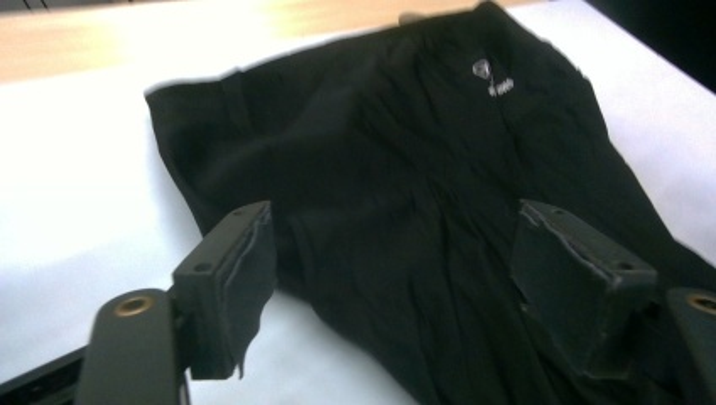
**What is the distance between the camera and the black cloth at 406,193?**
207 millimeters

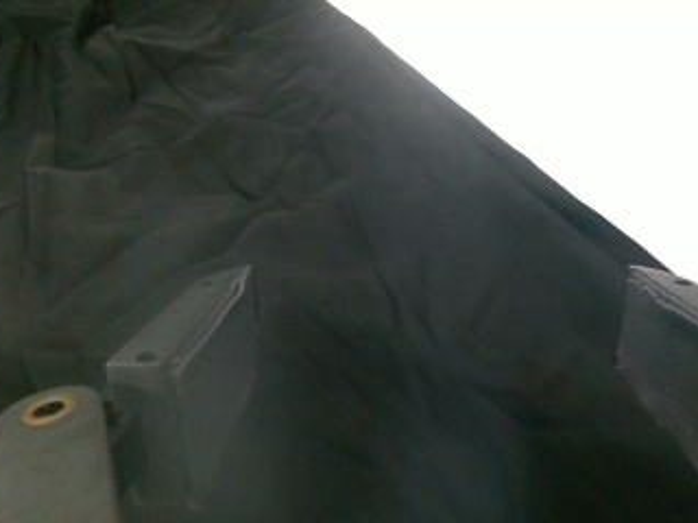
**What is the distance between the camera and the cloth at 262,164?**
201 millimeters

